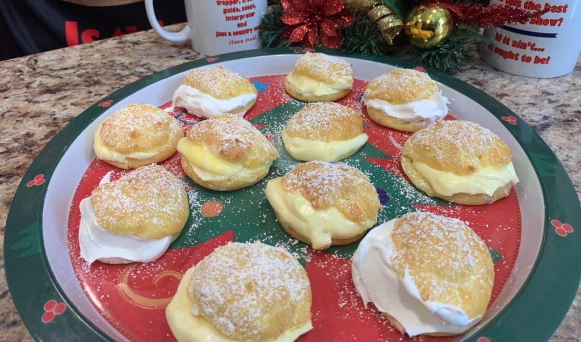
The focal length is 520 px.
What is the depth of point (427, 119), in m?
0.365
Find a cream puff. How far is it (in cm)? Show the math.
Position in the image: (242, 296)
Edge pixels: (165, 309), (310, 287)
Apparent size = sqrt((310 - 165)^2 + (309 - 287)^2) = 147 px
Physical size ≈ 6.9 cm
Distance from the camera = focal length * physical size / apparent size = 520 * 6.9 / 147 = 24.4 cm
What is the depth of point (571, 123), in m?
0.375
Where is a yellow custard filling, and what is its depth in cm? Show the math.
Position in the image: (200, 324)
Edge pixels: (165, 311), (294, 340)
Apparent size = sqrt((294 - 165)^2 + (340 - 311)^2) = 132 px
Physical size ≈ 6.3 cm
Distance from the camera = focal length * physical size / apparent size = 520 * 6.3 / 132 = 24.8 cm
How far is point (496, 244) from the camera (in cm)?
29.3
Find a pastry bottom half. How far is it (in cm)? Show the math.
Position in the image: (455, 196)
Edge pixels: (403, 169), (508, 195)
Apparent size = sqrt((508 - 403)^2 + (195 - 169)^2) = 108 px
Physical size ≈ 6.6 cm
Distance from the camera = focal length * physical size / apparent size = 520 * 6.6 / 108 = 31.8 cm
